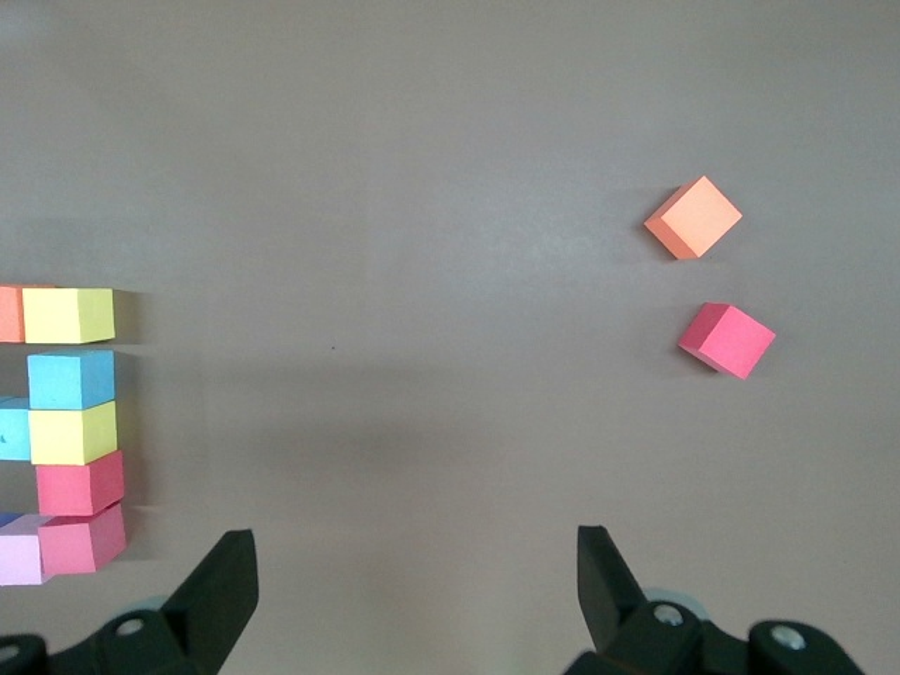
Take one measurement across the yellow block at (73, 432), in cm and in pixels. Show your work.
Actual span ≈ 6.3 cm
Edge pixels: (71, 410), (76, 465)
Span in the image = sqrt((76 - 71)^2 + (465 - 410)^2) = 55 px
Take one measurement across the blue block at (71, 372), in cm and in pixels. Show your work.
Actual span ≈ 6.6 cm
Edge pixels: (71, 350), (71, 409)
Span in the image = 409 - 350 = 59 px
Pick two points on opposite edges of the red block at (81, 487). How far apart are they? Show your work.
Actual span ≈ 5.9 cm
Edge pixels: (77, 465), (87, 515)
Span in the image = sqrt((87 - 77)^2 + (515 - 465)^2) = 51 px
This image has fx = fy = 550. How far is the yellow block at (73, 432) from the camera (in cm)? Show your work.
Distance from the camera = focal length * actual span / span in the image = 550 * 6.3 / 55 = 63.0 cm
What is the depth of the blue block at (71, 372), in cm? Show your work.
Distance from the camera = focal length * actual span / span in the image = 550 * 6.6 / 59 = 61.5 cm
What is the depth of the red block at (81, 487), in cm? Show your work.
Distance from the camera = focal length * actual span / span in the image = 550 * 5.9 / 51 = 63.6 cm
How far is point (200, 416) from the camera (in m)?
0.665
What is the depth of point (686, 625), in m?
0.101
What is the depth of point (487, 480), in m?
0.668
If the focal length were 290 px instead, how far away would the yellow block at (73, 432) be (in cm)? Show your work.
Distance from the camera = focal length * actual span / span in the image = 290 * 6.3 / 55 = 33.2 cm
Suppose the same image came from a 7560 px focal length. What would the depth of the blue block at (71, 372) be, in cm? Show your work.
Distance from the camera = focal length * actual span / span in the image = 7560 * 6.6 / 59 = 845.7 cm
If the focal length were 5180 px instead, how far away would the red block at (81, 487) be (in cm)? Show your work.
Distance from the camera = focal length * actual span / span in the image = 5180 * 5.9 / 51 = 599.3 cm
